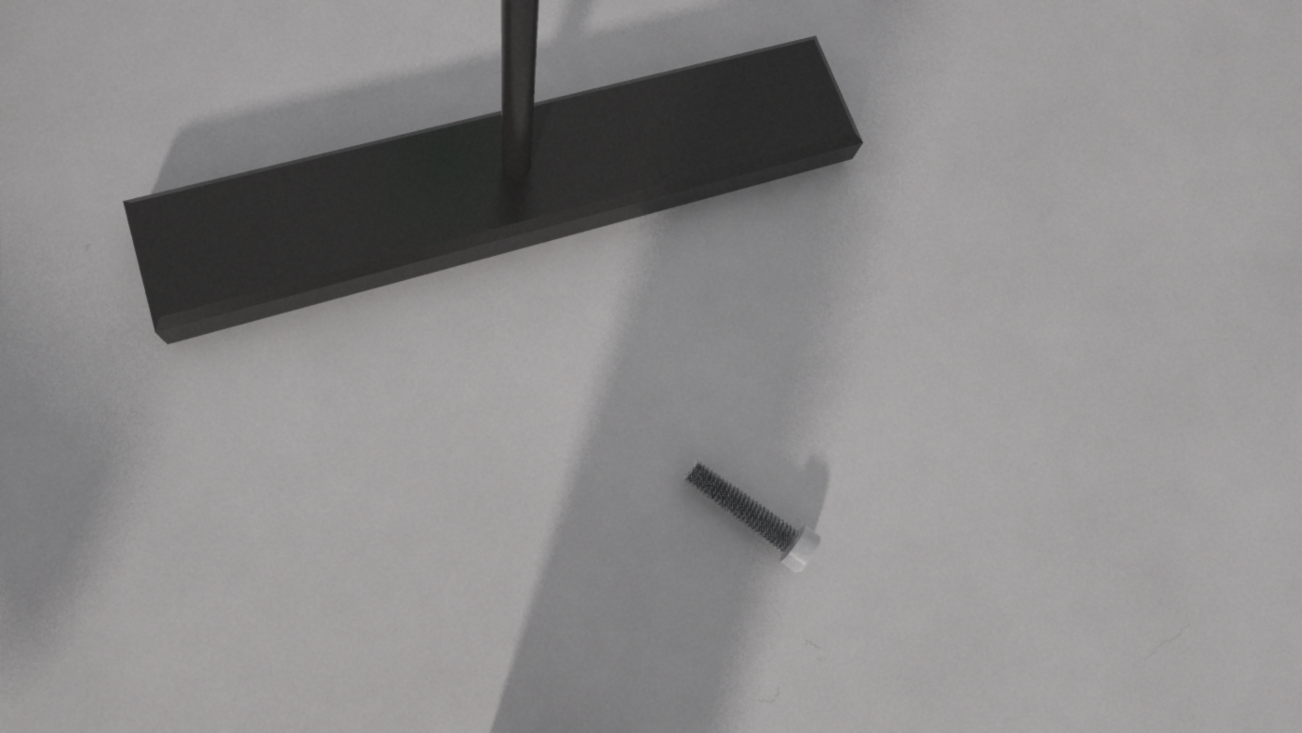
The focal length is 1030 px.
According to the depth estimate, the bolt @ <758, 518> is 21.5 centimetres from the camera.
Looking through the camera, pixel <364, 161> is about 22.0 centimetres away.
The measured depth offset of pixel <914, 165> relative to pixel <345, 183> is 3.4 centimetres.
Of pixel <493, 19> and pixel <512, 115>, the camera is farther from pixel <493, 19>.
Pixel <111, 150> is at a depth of 22.6 centimetres.
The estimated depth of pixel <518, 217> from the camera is 22.1 centimetres.
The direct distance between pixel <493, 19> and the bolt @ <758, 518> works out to 13.5 centimetres.
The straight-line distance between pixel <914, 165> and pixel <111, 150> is 18.6 centimetres.
